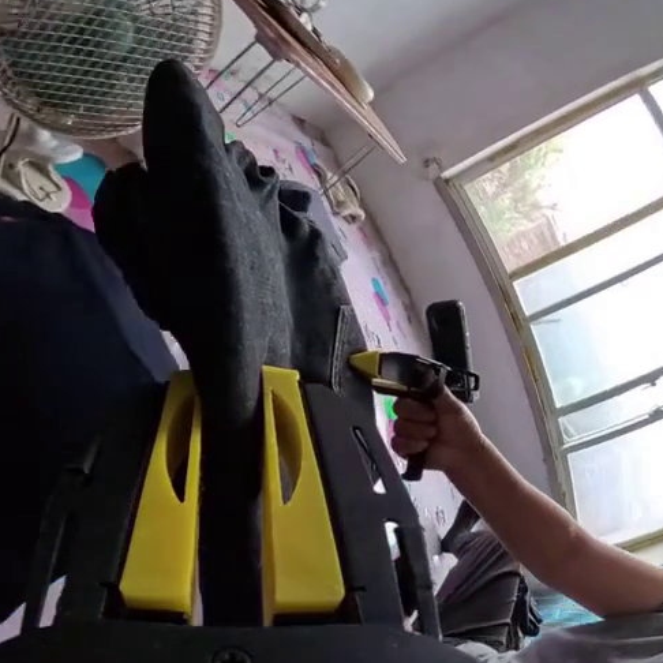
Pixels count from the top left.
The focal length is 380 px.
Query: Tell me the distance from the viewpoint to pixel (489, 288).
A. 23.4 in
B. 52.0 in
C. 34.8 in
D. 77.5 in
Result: D
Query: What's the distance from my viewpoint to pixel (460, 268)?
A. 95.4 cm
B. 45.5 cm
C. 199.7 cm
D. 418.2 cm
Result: C
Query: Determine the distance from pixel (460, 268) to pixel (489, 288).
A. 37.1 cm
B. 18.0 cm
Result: B
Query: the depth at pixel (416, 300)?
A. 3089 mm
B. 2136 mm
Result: B
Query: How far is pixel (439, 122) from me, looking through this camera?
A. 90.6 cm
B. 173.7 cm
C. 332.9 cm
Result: B
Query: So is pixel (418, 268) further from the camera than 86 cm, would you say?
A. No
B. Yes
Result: B
